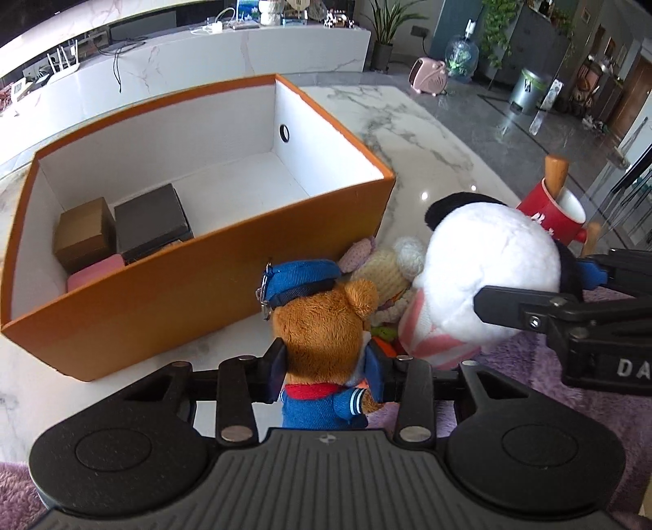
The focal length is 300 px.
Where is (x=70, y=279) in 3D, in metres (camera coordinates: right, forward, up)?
(-0.255, 0.224, -0.006)

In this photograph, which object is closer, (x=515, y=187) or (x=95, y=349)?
(x=95, y=349)

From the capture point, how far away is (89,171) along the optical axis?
25.1cm

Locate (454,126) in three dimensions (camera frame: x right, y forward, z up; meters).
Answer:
(0.696, 1.425, 0.795)

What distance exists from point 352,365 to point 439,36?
8.899ft

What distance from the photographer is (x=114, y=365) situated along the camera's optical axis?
0.199 meters

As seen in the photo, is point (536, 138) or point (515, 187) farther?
point (536, 138)

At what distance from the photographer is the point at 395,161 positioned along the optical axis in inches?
16.58

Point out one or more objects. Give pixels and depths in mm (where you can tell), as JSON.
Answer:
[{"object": "dark grey box", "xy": [151, 222], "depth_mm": 256}, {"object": "brown plush bear", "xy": [322, 326], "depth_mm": 144}, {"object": "orange box", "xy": [196, 281], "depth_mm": 180}, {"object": "purple fluffy mat", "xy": [550, 387]}, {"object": "brown box", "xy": [84, 235], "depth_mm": 224}]

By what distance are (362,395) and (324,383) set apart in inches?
0.79

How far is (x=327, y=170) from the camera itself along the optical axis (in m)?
0.290

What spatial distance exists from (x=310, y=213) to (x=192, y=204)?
0.197 meters

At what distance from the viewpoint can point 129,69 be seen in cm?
104.3

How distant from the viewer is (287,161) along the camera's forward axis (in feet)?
1.186

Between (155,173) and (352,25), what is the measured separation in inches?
70.73

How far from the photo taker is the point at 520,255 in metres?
0.132

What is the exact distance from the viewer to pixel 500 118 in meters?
1.704

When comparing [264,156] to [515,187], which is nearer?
[264,156]
